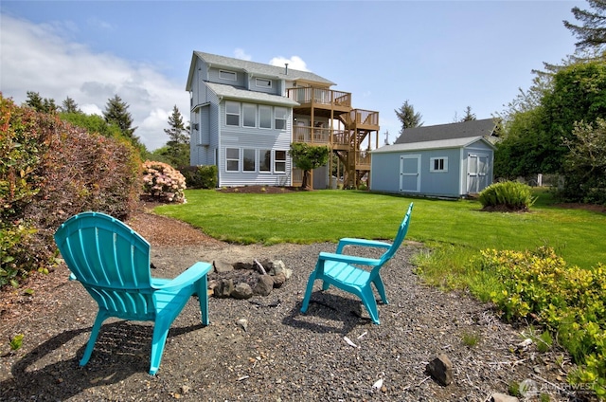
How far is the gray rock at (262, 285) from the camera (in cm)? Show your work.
Edges: (263, 274), (263, 296)
Real size ≈ 23.0 cm
Size in the image = 296 − 274 = 22 px
Focal length ≈ 330 px
Depth = focal length × real size / size in the image = 330 × 23.0 / 22 = 345.0 cm
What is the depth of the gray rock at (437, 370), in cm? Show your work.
Edges: (441, 353), (441, 385)
Real size ≈ 20.8 cm
Size in the image = 385 − 353 = 32 px
Depth = focal length × real size / size in the image = 330 × 20.8 / 32 = 214.5 cm
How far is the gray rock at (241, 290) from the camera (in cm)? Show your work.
Edges: (230, 292), (253, 292)
Real size ≈ 23.4 cm
Size in the image = 253 − 230 = 23 px
Depth = focal length × real size / size in the image = 330 × 23.4 / 23 = 335.7 cm
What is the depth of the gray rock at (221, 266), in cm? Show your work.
Edges: (213, 266), (233, 266)
Real size ≈ 25.1 cm
Size in the image = 233 − 213 = 20 px
Depth = focal length × real size / size in the image = 330 × 25.1 / 20 = 414.1 cm
